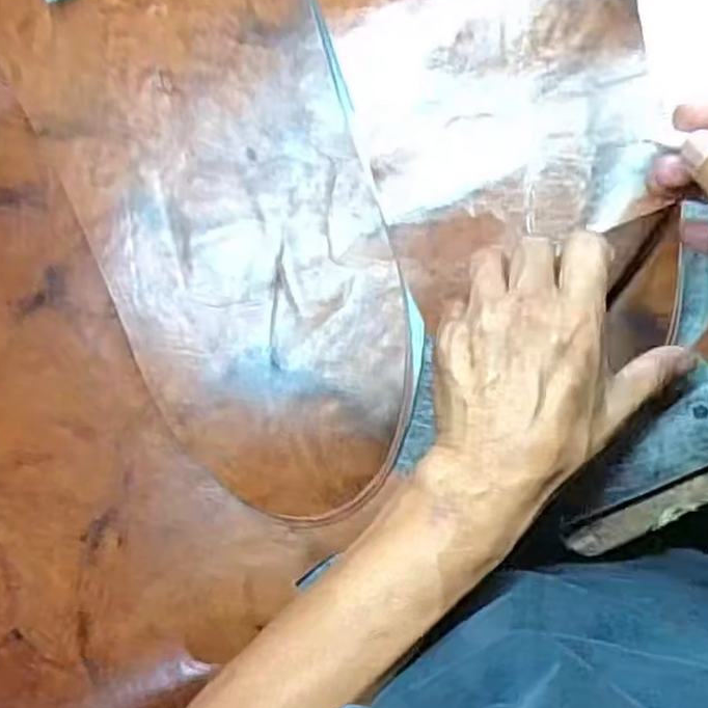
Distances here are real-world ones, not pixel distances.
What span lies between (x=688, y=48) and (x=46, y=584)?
457mm

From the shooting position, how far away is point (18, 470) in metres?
0.47

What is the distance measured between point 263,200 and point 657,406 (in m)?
0.24

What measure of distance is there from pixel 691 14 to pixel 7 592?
1.608 feet

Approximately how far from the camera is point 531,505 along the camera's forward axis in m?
0.34

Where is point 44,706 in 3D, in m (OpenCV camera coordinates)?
(-0.177, 0.202, 0.445)

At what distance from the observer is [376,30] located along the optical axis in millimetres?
444

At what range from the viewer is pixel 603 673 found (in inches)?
10.87

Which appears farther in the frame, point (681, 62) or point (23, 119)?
point (23, 119)

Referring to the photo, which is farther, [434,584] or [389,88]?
[389,88]

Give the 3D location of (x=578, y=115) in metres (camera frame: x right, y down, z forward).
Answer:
(0.119, -0.124, 0.431)

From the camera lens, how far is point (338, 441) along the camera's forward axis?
0.43 m

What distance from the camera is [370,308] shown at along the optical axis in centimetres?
44.2

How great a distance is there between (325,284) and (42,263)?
16.1cm

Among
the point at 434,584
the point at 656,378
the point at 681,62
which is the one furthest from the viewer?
the point at 681,62

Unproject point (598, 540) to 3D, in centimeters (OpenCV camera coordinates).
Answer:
(13.6, 10.3, 42.3)

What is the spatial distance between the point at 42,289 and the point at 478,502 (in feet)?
0.93

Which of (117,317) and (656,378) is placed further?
(117,317)

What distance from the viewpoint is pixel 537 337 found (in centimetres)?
34.8

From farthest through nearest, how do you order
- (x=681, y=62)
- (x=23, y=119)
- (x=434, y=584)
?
(x=23, y=119) > (x=681, y=62) > (x=434, y=584)

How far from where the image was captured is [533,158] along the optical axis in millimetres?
436

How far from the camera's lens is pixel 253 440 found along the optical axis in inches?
17.46

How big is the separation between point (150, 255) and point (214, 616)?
20.4 centimetres
